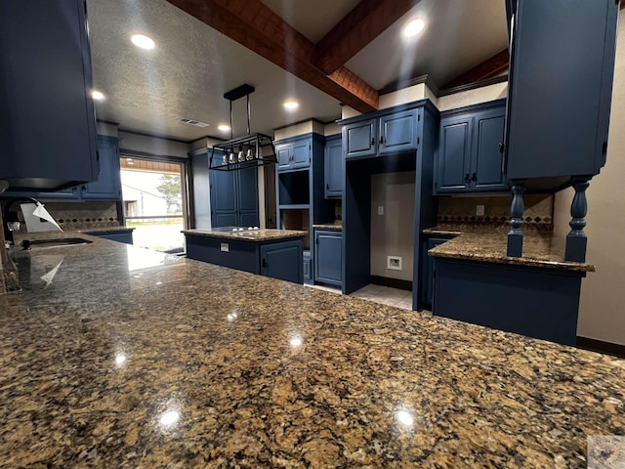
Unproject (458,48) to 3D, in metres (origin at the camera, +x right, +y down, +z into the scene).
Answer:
(1.33, -1.69, 2.44)

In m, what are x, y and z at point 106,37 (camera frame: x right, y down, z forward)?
(-1.60, -1.53, 2.09)

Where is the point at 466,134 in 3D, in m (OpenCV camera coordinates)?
(1.64, -1.07, 2.87)

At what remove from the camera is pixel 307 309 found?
28.4 inches

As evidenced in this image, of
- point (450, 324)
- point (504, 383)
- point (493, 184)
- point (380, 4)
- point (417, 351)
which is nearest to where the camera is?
point (504, 383)

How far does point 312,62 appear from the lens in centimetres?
223

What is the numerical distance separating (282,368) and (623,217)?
306 centimetres

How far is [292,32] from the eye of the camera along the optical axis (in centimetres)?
202

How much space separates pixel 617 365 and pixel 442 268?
4.60ft

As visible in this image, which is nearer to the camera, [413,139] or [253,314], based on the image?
[253,314]

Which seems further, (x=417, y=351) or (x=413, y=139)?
(x=413, y=139)

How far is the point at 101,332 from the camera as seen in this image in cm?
59

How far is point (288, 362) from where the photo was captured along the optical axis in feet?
1.55

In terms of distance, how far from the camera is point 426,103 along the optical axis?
2725 millimetres

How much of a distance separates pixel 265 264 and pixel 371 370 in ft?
7.75

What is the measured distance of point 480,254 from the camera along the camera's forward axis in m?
1.64

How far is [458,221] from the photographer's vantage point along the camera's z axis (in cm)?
325

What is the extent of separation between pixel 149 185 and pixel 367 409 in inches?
272

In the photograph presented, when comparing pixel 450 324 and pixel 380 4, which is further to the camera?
pixel 380 4

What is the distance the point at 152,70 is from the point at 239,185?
273 cm

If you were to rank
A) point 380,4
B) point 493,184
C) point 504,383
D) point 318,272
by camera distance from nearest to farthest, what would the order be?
point 504,383 → point 380,4 → point 493,184 → point 318,272

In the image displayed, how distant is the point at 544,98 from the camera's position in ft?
4.47

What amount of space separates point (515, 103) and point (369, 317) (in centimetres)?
150
